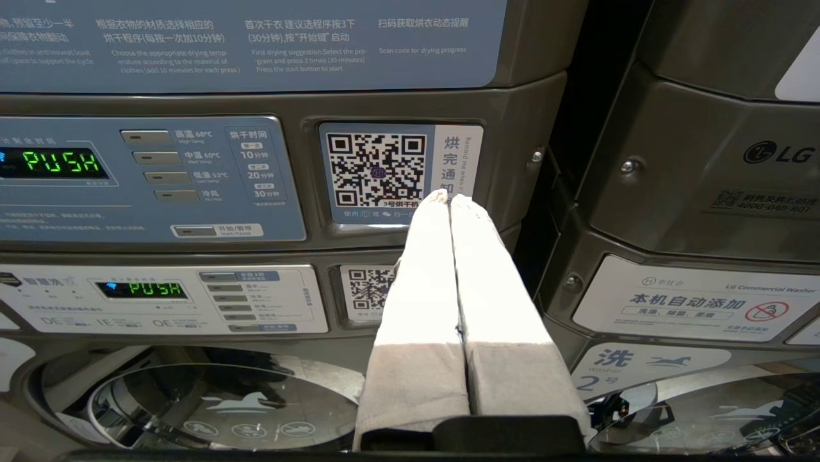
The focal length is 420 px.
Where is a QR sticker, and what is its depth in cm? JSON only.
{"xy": [377, 159], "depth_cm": 26.5}
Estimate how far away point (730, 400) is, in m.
0.577
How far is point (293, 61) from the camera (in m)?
0.213
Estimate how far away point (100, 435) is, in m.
0.628
